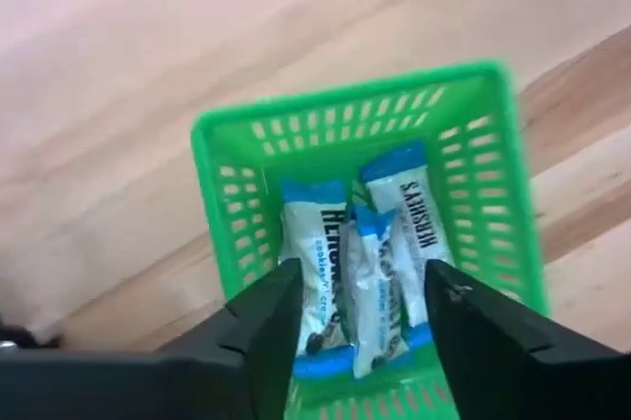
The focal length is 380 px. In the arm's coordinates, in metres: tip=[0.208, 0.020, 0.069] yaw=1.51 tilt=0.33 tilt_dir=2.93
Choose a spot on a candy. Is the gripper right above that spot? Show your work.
Candy: at (359, 274)
Where the gripper would land: (349, 253)
Gap right in the picture ≈ 0.004 m
Gap up in the picture ≈ -0.009 m
Picture right, in the arm's axes = (cos(yaw), sin(yaw)) = (cos(1.51), sin(1.51)) = (0.061, 0.998)
Picture up, in the arm's axes = (-sin(yaw), cos(yaw)) = (-0.998, 0.061)
Move = gap right × picture right + gap up × picture up = 0.004 × (0.061, 0.998) + (-0.009) × (-0.998, 0.061) = (0.009, 0.003) m
Target = tip + move = (0.208, 0.020) + (0.009, 0.003) = (0.217, 0.023) m
Length of the move = √(0.009² + 0.003²) = 0.009 m
Lined up (within 0.02 m)? 0.009 < 0.02, so yes
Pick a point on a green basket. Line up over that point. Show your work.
Green basket: at (494, 210)
Where the gripper would land: (349, 253)
Gap right in the picture ≈ 0.060 m
Gap up in the picture ≈ 0.019 m
Picture right, in the arm's axes = (cos(yaw), sin(yaw)) = (cos(1.51), sin(1.51)) = (0.061, 0.998)
Picture up, in the arm's axes = (-sin(yaw), cos(yaw)) = (-0.998, 0.061)
Move = gap right × picture right + gap up × picture up = 0.060 × (0.061, 0.998) + 0.019 × (-0.998, 0.061) = (-0.015, 0.061) m
Target = tip + move = (0.208, 0.020) + (-0.015, 0.061) = (0.193, 0.081) m
Length of the move = √((-0.015)² + 0.061²) = 0.063 m
Lined up already (within 0.02 m)? 0.063 ≥ 0.02, so no
